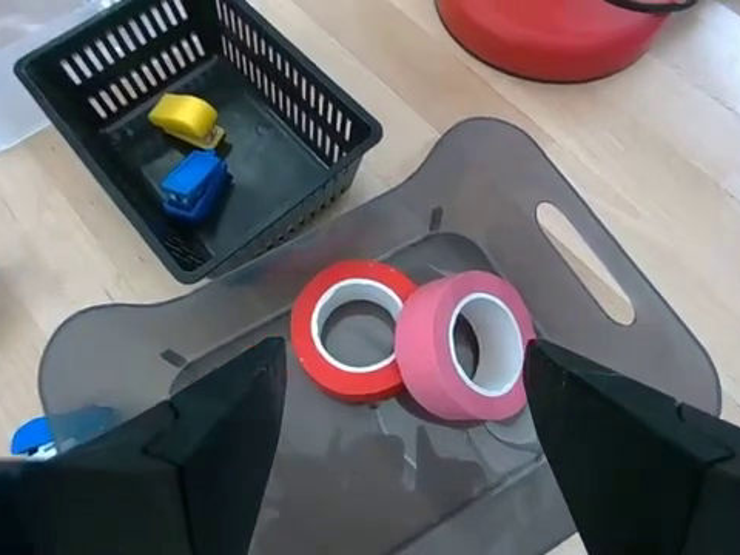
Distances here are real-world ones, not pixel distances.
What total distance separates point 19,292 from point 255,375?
24.0cm

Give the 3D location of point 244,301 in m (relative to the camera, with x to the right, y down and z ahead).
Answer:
(-0.064, 0.012, 0.256)

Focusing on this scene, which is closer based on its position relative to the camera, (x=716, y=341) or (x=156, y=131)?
(x=716, y=341)

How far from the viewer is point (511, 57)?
29.8 centimetres

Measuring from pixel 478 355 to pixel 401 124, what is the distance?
5.62 inches

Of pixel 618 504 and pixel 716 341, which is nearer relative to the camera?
pixel 618 504

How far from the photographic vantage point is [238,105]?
0.973 feet

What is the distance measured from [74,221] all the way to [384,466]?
0.690 ft

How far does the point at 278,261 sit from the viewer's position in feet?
0.86

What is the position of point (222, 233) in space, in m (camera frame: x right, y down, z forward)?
(-0.079, -0.024, 0.267)

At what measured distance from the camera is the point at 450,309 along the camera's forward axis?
20.4 centimetres

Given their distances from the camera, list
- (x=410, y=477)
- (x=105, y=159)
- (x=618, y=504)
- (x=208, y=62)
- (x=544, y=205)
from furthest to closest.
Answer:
(x=208, y=62), (x=544, y=205), (x=105, y=159), (x=410, y=477), (x=618, y=504)

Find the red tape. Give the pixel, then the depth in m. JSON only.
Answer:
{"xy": [353, 327], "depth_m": 0.247}

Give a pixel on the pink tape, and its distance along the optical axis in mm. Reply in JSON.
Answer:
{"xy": [472, 343], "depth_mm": 244}

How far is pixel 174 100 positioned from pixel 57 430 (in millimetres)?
176

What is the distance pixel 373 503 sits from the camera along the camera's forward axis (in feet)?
0.73

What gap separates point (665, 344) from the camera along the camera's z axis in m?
0.25

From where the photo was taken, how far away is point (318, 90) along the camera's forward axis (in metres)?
0.24

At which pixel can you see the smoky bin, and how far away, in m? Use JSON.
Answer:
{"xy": [597, 293], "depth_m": 0.259}

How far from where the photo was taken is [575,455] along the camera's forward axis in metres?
0.09
